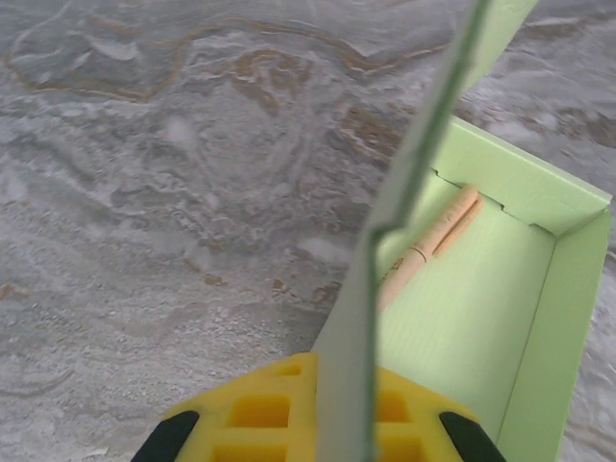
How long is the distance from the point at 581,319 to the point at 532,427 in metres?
0.055

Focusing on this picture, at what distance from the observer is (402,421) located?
6.3cm

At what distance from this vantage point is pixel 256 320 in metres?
0.198

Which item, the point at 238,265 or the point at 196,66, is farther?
the point at 196,66

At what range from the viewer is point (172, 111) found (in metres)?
0.225

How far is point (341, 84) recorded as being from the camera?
9.78 inches

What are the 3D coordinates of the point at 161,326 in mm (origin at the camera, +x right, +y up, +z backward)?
(-77, -48, -191)

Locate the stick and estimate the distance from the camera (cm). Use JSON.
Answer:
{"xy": [428, 245], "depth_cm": 20.6}

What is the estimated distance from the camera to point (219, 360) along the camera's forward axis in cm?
19.0

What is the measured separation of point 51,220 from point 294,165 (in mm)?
134

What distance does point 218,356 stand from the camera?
191mm

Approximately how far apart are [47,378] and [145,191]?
0.103 meters

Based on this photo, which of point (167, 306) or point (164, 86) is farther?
point (164, 86)

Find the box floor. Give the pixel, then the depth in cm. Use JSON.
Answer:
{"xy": [472, 308], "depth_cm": 20.7}

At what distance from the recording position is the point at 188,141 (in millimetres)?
221

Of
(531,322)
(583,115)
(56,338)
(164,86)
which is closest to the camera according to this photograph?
(56,338)

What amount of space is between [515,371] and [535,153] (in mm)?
147

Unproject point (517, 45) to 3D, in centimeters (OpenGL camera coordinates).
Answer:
(15.4, 14.0, -28.2)

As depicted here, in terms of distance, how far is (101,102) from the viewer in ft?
0.722
